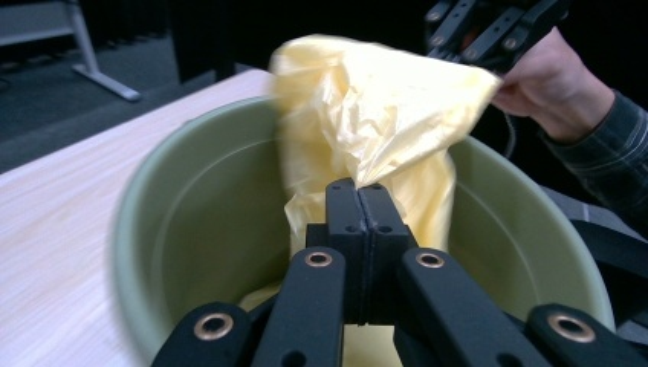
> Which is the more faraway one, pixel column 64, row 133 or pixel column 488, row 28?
pixel column 64, row 133
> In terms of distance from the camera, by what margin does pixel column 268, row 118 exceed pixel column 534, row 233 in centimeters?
3.8
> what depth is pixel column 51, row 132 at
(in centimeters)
149.0
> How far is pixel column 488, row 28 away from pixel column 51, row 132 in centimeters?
186.4
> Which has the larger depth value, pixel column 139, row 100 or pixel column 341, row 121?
pixel column 139, row 100
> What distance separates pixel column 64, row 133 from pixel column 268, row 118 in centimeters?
171.9
